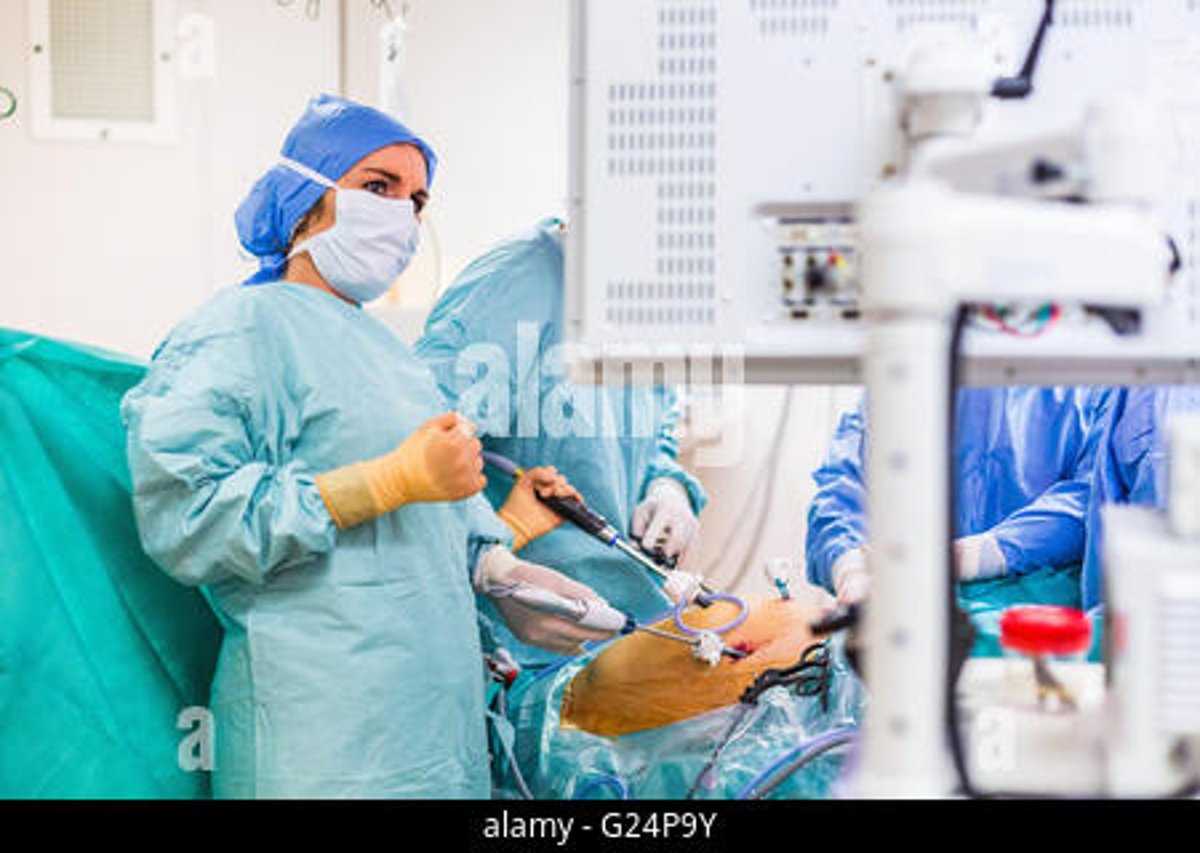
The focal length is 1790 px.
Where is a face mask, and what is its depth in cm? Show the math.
Location: (361, 241)
Edges: (292, 161), (390, 286)
Span in the image = sqrt((390 - 292)^2 + (286 - 161)^2) = 159 px
Actual span: about 19.8 cm
Depth = focal length * actual span / span in the image = 1790 * 19.8 / 159 = 222.9 cm
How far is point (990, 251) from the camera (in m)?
1.391
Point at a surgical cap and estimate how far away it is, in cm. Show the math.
Location: (324, 155)
Edges: (244, 243), (377, 110)
Span in the image = sqrt((377 - 244)^2 + (243 - 110)^2) = 188 px
Actual span: about 23.7 cm
Depth = focal length * actual span / span in the image = 1790 * 23.7 / 188 = 225.7 cm
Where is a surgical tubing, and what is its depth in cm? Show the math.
Location: (801, 755)
Edges: (737, 795), (857, 729)
Span in the image = sqrt((857 - 737)^2 + (795 - 729)^2) = 137 px
Actual span: about 14.4 cm
Depth = focal length * actual span / span in the image = 1790 * 14.4 / 137 = 188.1 cm
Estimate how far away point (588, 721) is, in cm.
219.5
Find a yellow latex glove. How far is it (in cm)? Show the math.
Location: (409, 473)
Edges: (326, 505), (478, 446)
Span in the image = sqrt((478 - 326)^2 + (505 - 446)^2) = 163 px
Actual span: about 18.3 cm
Depth = focal length * actual span / span in the image = 1790 * 18.3 / 163 = 201.0 cm
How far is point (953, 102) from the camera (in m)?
1.533
